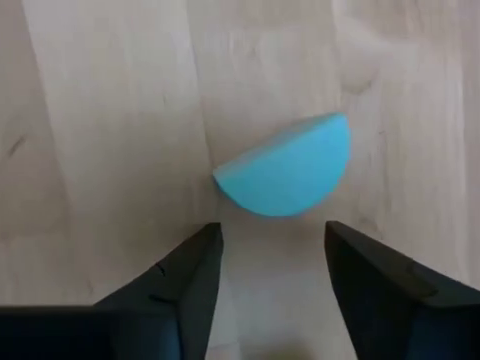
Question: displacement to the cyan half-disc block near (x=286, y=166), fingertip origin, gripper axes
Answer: 0 centimeters right, then 3 centimeters up, then 0 centimeters back

